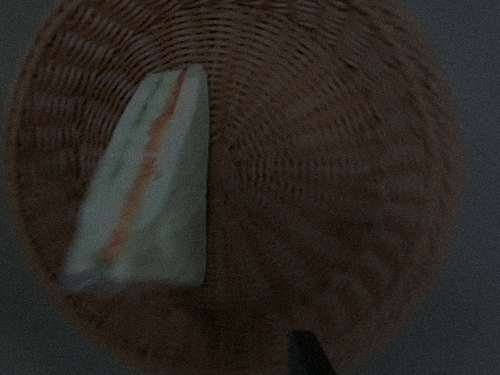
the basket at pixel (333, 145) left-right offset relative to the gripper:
right: 11.1 centimeters
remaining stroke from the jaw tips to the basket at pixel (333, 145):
17.0 centimeters
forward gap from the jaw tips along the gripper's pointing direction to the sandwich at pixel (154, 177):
11.2 centimeters
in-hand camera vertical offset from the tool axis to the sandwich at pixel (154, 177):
up: 3.4 centimeters
